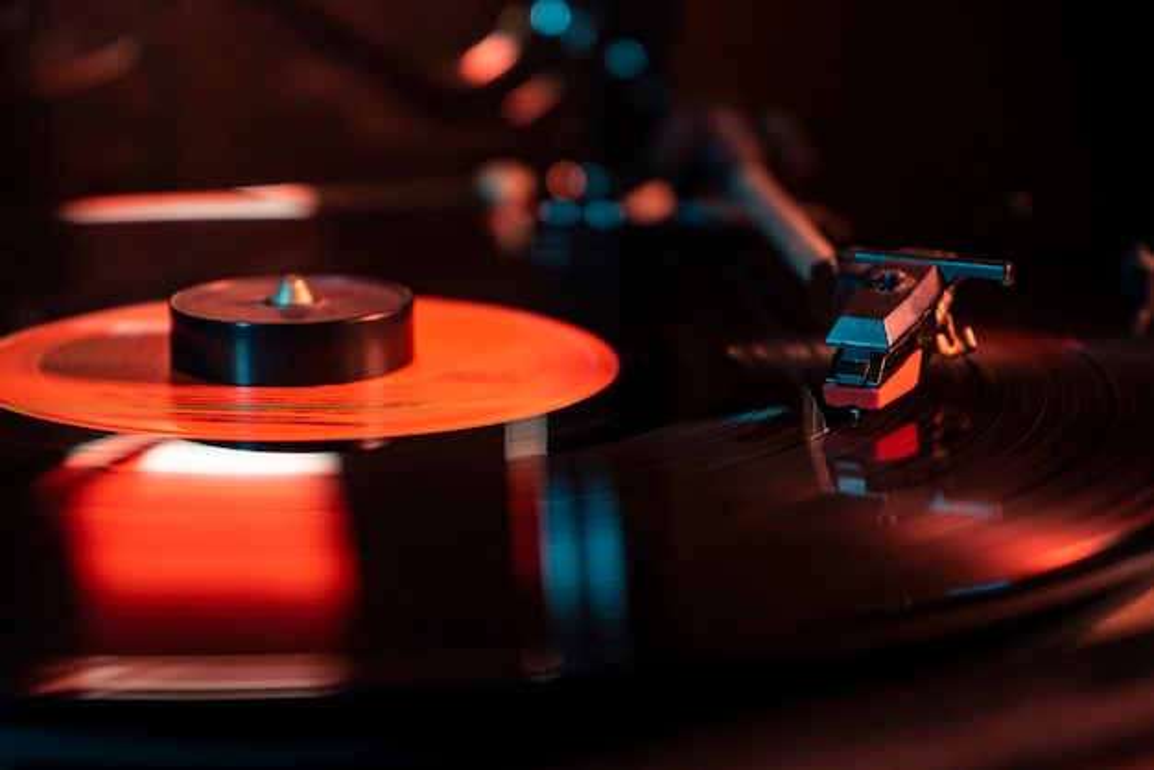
From end to end, how long is the black record weight seen at (x=292, y=330)?
[A] 4 cm [B] 6 cm [C] 10 cm [D] 2 cm
Answer: A
Say the depth of the black record weight seen at (x=292, y=330).
[A] 53 cm [B] 38 cm
Answer: B
